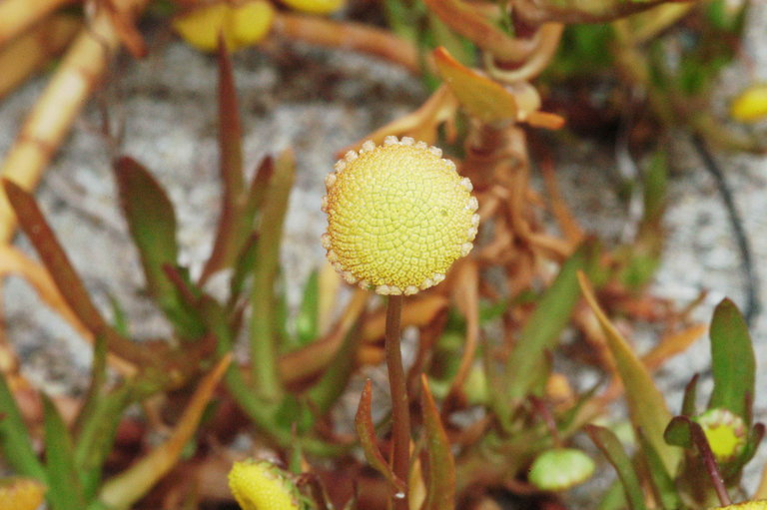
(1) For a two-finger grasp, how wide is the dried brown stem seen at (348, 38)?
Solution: 0.003 m
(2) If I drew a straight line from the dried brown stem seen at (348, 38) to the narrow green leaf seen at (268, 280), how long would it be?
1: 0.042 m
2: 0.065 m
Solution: 1: 0.042 m
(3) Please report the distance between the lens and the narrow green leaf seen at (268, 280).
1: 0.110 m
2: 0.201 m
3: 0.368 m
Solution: 1: 0.110 m
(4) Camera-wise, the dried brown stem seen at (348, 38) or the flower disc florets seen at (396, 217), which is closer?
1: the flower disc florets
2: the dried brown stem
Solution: 1: the flower disc florets
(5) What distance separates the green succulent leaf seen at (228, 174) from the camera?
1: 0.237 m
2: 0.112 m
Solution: 2: 0.112 m
